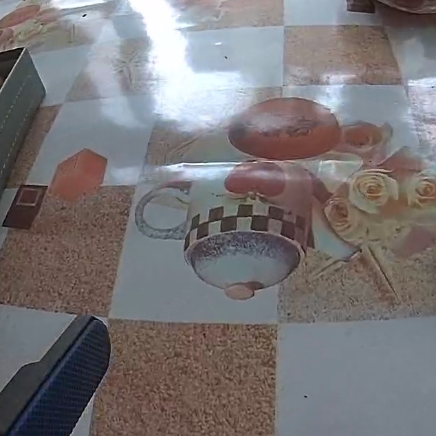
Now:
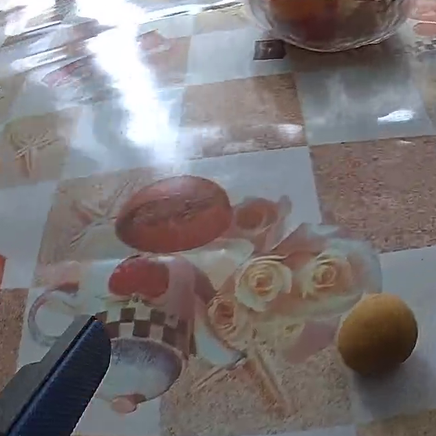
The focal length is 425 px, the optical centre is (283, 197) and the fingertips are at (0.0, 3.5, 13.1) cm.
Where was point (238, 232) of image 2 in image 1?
[347, 148]
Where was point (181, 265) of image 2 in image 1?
[296, 170]
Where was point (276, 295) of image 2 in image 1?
[385, 201]
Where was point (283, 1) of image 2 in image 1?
out of view
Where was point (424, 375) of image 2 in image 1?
out of view
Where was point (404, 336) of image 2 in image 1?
out of view
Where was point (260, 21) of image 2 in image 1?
out of view
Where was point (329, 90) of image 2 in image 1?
[416, 44]
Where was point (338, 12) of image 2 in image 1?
out of view
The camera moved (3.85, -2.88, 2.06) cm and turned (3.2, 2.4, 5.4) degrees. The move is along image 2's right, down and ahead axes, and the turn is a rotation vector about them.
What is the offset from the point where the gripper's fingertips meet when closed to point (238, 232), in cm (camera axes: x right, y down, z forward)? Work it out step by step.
In image 1: (347, 148)
Lens distortion: small
Without the rotation = (347, 148) rotated by (-3.2, -2.4, -5.4) degrees = (325, 167)
Parallax in x = 325 - 238 = 87 px
Pixels from centre = 325 - 283 = 42 px
Depth = (focal length × move right - pixels from centre × move ahead) / parallax = (425 × 3.85 - 42 × 2.06) / 87 = (1636.25 - 86.52) / 87 = 1549.73 / 87 = 17.8 cm
Right of the camera = (x - centre x) × depth / focal length = (238 - 283) × 17.8 / 425 = -1.9 cm
Down from the camera = (y - centre y) × depth / focal length = (232 - 197) × 17.8 / 425 = 1.5 cm
From the fingertips = (right, down, depth) - fingertips = (-1.9, 1.5, 17.8) - (0.0, 3.5, 13.1) = (-1.9, -2.0, 4.7) cm
If I closed now, would that point be between the fingertips? no
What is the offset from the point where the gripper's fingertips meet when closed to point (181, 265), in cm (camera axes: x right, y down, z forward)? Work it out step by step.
In image 1: (296, 170)
Lens distortion: small
Without the rotation = (296, 170) rotated by (-3.2, -2.4, -5.4) degrees = (277, 193)
Parallax in x = 277 - 181 = 96 px
Pixels from centre = 277 - 283 = -6 px
Depth = (focal length × move right - pixels from centre × move ahead) / parallax = (425 × 3.85 - (-6) × 2.06) / 96 = (1636.25 - (-12.36)) / 96 = 1648.61 / 96 = 17.2 cm
Right of the camera ≈ -4.3 cm
Down from the camera ≈ 2.8 cm
From the fingertips = (right, down, depth) - fingertips = (-4.3, 2.8, 17.2) - (0.0, 3.5, 13.1) = (-4.3, -0.7, 4.1) cm
If I closed now, would that point be between the fingertips? no
